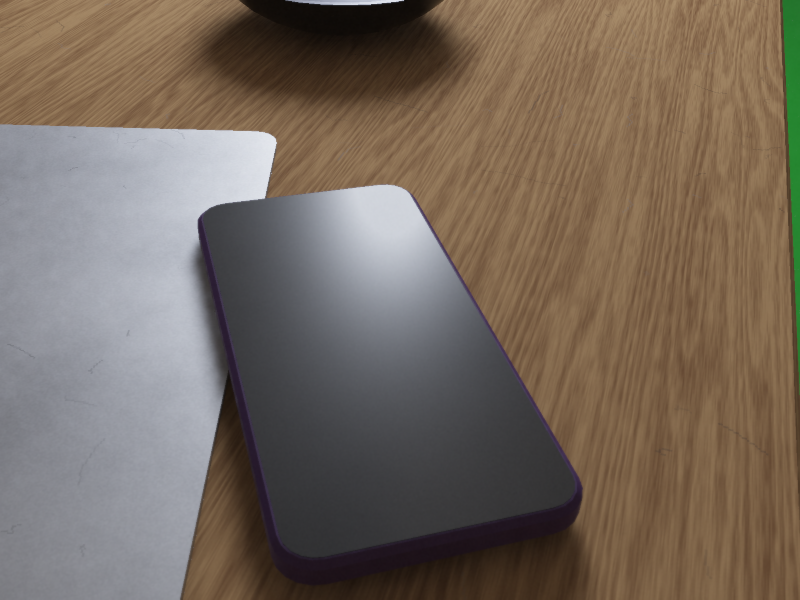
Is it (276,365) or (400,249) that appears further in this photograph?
(400,249)

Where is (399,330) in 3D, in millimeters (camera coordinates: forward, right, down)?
(263, 0, 8)

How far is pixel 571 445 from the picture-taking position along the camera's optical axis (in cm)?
24.5

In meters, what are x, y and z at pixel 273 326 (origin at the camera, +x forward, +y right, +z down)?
(0.262, -0.035, 0.007)

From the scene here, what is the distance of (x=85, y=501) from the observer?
22.1cm

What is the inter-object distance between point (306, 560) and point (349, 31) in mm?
300

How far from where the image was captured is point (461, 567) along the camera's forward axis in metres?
0.213

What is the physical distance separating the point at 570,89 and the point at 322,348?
217mm

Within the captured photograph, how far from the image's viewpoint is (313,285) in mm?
278

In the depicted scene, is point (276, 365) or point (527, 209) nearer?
point (276, 365)

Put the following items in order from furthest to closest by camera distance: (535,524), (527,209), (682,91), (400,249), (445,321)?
(682,91) > (527,209) > (400,249) > (445,321) > (535,524)

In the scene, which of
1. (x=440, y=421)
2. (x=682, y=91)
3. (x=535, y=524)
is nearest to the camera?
(x=535, y=524)

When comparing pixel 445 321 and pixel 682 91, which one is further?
pixel 682 91

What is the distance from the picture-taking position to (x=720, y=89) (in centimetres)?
42.4

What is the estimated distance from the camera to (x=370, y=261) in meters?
0.289

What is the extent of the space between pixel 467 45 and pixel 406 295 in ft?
0.717

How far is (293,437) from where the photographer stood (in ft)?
0.750

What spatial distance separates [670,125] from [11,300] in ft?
0.862

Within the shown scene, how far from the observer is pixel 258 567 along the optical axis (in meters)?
0.211

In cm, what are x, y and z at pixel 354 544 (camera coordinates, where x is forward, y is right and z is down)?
(20.4, -1.0, 5.2)

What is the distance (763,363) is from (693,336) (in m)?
0.021

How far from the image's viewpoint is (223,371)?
259 millimetres

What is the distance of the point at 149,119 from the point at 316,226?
11.9 centimetres
